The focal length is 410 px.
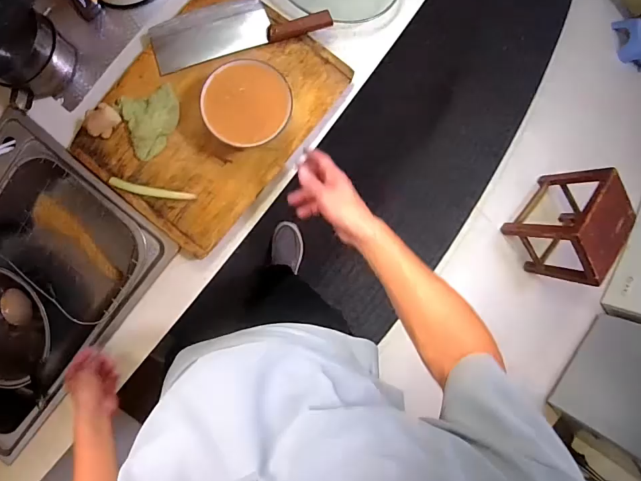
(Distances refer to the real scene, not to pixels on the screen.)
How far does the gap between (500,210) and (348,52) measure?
120.5 cm

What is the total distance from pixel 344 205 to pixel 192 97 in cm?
31.8

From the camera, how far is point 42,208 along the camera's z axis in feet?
2.222

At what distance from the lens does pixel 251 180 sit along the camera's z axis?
663mm

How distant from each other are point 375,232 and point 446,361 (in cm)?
18.9

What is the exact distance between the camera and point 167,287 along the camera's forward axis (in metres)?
0.678

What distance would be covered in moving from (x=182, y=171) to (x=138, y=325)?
0.934 feet

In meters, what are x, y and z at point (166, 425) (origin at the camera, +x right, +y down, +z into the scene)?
(-0.145, 0.192, 0.367)

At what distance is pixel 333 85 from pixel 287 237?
33.34 inches

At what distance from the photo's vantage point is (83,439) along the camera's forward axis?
17.91 inches

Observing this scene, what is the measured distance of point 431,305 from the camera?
19.51 inches

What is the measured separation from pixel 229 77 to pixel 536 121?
1549 mm

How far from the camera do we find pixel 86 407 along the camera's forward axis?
492mm

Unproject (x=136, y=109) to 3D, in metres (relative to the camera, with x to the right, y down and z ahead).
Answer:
(-0.297, -0.218, 0.606)

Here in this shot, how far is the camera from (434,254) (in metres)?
1.634

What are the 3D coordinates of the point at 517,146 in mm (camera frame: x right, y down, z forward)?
(887, -380, 1629)

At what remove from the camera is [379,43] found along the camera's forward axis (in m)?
0.735

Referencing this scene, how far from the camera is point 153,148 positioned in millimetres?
615
